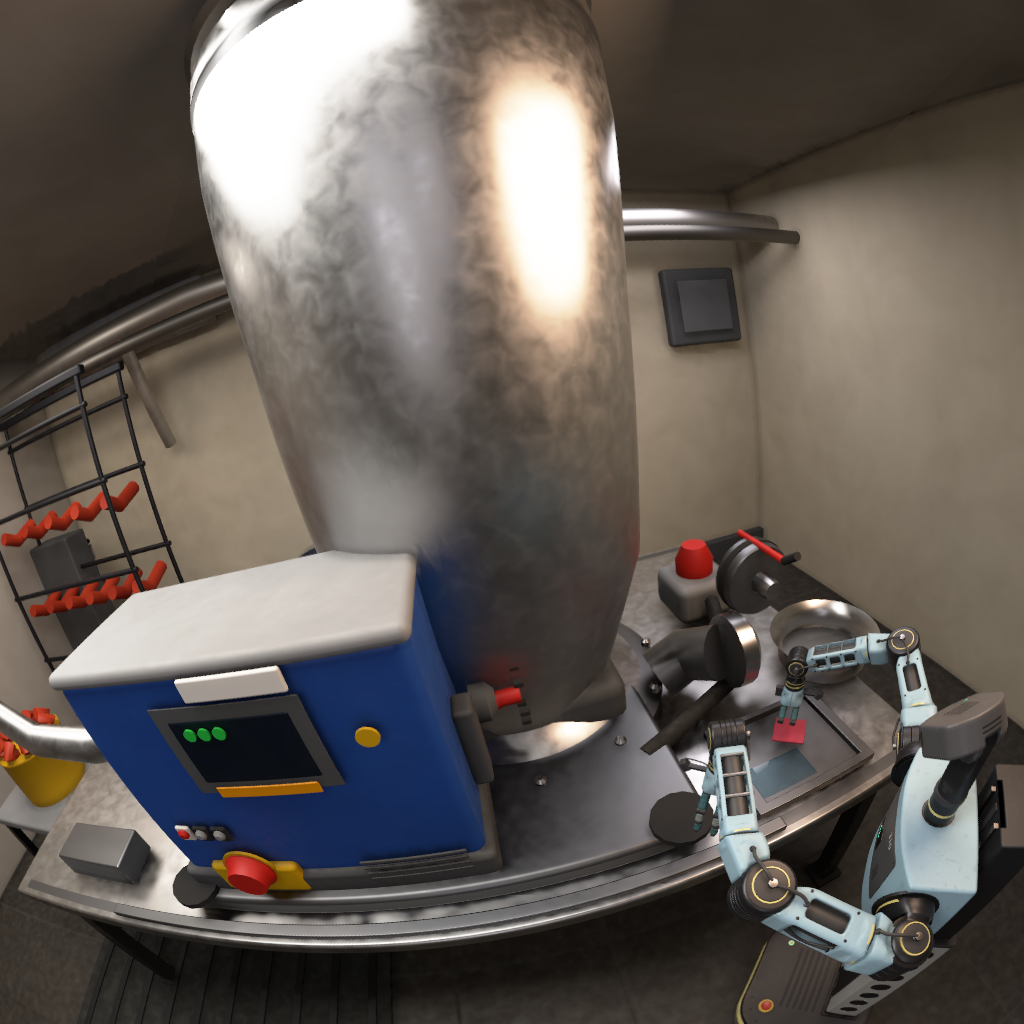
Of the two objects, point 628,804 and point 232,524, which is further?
point 232,524

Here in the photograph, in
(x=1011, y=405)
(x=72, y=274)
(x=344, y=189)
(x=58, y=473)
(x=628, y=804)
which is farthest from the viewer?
(x=58, y=473)

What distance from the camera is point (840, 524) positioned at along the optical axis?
2.94 meters

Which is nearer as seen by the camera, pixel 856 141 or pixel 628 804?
pixel 628 804

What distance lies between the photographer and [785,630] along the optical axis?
1.58 metres

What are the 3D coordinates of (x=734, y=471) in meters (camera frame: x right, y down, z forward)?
(1.898, -0.346, 3.858)

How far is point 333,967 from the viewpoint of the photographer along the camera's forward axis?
1238mm

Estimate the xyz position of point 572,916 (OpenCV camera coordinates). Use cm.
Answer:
(13.7, 91.9, 83.5)

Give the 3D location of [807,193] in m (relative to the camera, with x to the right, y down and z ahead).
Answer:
(1.932, -2.083, 2.297)

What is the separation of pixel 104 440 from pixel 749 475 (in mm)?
5463

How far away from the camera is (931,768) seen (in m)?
0.57

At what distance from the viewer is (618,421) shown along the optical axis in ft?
3.50

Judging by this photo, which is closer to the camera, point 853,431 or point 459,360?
point 459,360

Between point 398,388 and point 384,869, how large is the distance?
105.1 centimetres

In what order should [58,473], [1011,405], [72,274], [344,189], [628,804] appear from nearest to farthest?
[344,189] < [628,804] < [1011,405] < [72,274] < [58,473]

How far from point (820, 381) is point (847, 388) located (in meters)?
0.27

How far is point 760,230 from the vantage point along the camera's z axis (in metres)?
2.51

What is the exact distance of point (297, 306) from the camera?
2.637ft

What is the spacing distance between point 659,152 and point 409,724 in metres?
3.13

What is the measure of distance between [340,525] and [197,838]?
855mm

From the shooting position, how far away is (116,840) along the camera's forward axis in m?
0.93

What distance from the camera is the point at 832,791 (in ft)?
3.12

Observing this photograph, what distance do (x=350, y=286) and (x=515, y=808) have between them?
125.4 centimetres
